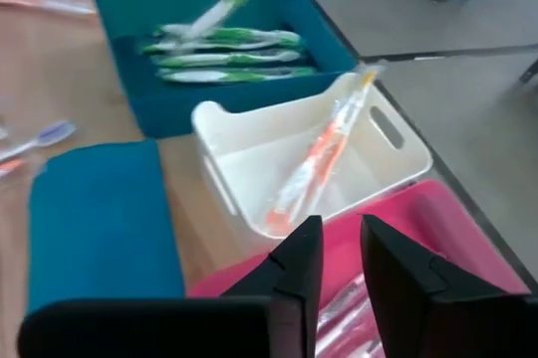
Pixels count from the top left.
Tell me the along-axis distance from the gripper's tips to the white bin at pixel [255, 142]. Answer in cm.
24.6 centimeters
What forward distance along the gripper's axis separates the fingertips from the pink bin at pixel [423, 212]? Answer in cm.
21.5 centimeters
you're the gripper. is the toothbrush at pixel [61, 129] less than 20 centimeters from your fingertips?
No
What's the left-right separation from the fingertips to the pink bin at pixel [423, 212]? Answer in cm.
10.3 centimeters right
How far should the hand move laterally to line up with the white bin at pixel [255, 142]? Answer in cm.
7.7 centimeters left
